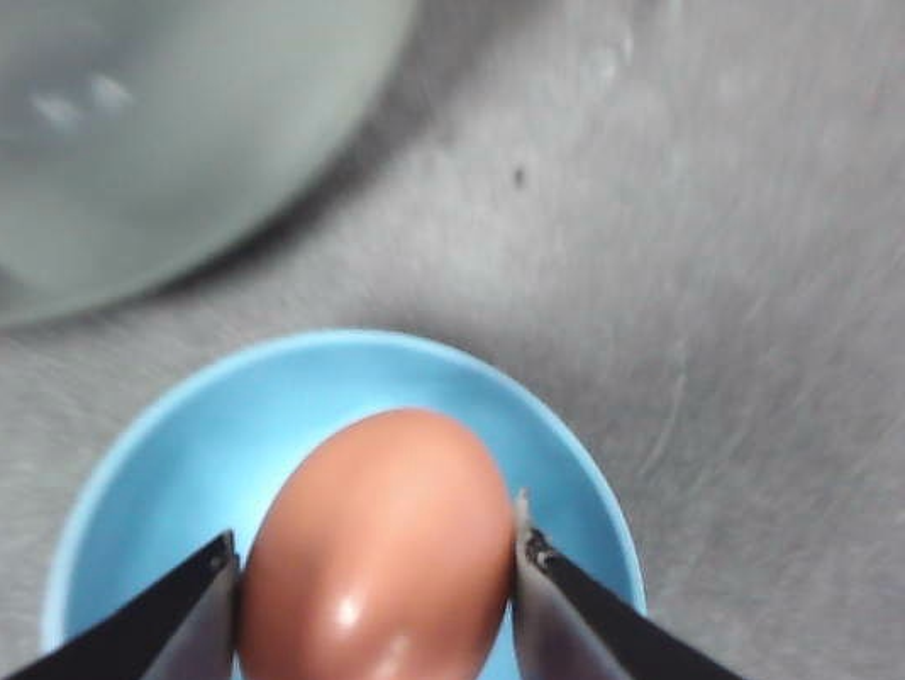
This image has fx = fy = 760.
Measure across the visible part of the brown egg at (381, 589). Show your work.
Real size ~ 4.1 cm
Opposite edges: (253, 546), (495, 627)
Size in the image = sqrt((495 - 253)**2 + (627 - 546)**2) = 255 px
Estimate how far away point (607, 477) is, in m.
0.219
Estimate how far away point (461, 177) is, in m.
0.234
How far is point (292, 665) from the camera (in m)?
0.112
